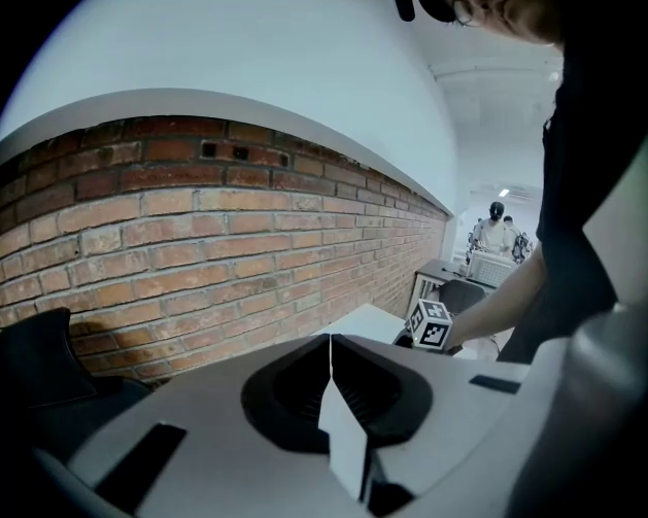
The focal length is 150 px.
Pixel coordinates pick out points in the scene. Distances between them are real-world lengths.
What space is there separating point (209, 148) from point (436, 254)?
2731 millimetres

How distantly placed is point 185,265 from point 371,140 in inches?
23.69

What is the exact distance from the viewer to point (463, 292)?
40.57 inches

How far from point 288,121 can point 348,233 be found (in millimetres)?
450

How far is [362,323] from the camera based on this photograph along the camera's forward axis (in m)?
0.695

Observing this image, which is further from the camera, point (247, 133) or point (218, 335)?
point (218, 335)

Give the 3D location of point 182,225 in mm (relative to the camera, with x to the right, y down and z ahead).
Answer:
(-312, -77, 270)

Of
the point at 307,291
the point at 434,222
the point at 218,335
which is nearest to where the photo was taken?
the point at 218,335

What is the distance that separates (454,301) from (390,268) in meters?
0.778

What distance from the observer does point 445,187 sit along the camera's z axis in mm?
1245

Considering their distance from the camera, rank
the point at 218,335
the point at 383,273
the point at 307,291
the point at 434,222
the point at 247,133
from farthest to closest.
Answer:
1. the point at 434,222
2. the point at 383,273
3. the point at 307,291
4. the point at 218,335
5. the point at 247,133

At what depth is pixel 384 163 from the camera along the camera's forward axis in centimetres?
49.1

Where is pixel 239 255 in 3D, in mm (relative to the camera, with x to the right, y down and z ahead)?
(-219, -8, 374)

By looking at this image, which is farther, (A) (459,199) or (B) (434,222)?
(A) (459,199)

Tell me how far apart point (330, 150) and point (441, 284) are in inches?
57.20

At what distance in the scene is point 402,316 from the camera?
5.060ft

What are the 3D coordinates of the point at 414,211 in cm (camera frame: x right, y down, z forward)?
(71.0, -37.4, 109.1)

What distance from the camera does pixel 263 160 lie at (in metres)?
0.350

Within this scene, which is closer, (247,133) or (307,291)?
(247,133)

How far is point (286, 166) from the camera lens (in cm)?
39.7

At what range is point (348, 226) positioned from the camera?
0.623 m

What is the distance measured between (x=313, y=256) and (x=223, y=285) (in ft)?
0.980

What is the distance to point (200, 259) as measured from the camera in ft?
1.019
